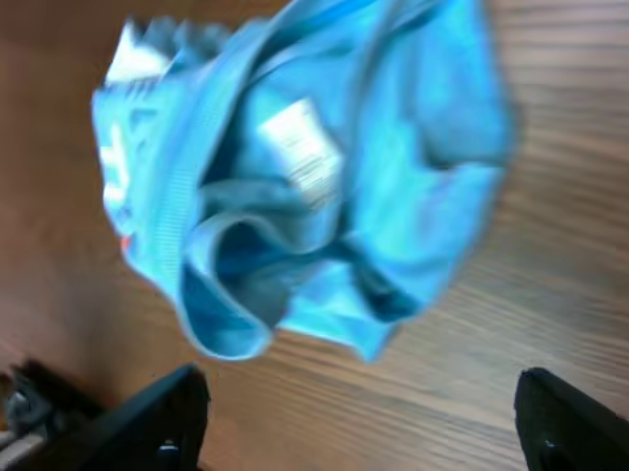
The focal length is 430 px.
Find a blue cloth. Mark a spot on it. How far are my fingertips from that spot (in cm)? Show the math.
Where the fingertips would meet: at (359, 389), depth ≈ 9.5 cm
Blue cloth: at (304, 135), depth ≈ 17.9 cm
Ahead = object depth − fingertip depth = 17.9 − 9.5 = 8.4 cm
Right of the fingertips ≈ -2.3 cm
Down from the fingertips ≈ -7.6 cm
Straight-line distance = √(ahead² + right² + down²) = √(8.4² + (-2.3)² + (-7.6)²) = 11.6 cm
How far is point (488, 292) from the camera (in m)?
0.23
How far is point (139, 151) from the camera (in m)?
0.20
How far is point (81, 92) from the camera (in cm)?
33.1
